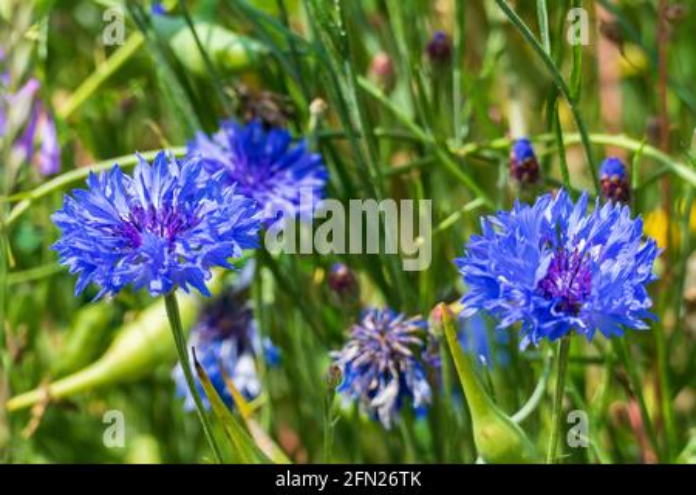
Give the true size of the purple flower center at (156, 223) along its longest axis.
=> 1.7 centimetres
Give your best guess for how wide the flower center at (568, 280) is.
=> 1.3 centimetres
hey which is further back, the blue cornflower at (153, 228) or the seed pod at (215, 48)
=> The seed pod
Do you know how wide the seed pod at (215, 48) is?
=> 1.4 centimetres
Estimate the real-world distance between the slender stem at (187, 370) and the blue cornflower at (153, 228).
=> 3.2 centimetres
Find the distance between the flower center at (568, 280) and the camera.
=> 40.2 centimetres
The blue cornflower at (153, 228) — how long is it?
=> 4.5 centimetres
